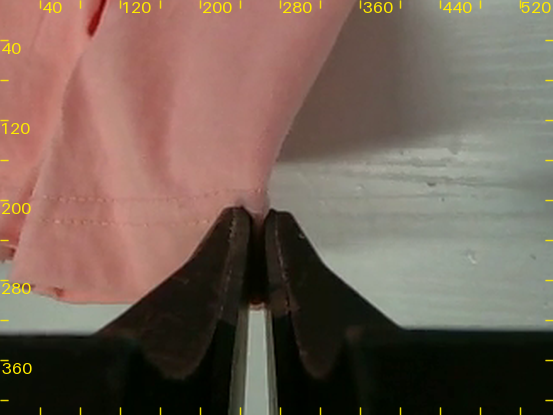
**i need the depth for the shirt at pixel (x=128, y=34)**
20.8 centimetres

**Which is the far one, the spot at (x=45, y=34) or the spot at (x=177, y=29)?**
The spot at (x=45, y=34)

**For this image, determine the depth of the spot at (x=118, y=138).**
19.5 centimetres

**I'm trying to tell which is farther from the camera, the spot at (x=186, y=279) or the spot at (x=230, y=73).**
The spot at (x=230, y=73)

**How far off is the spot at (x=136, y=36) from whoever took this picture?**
20.7 centimetres

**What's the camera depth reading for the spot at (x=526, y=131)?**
18.2 centimetres

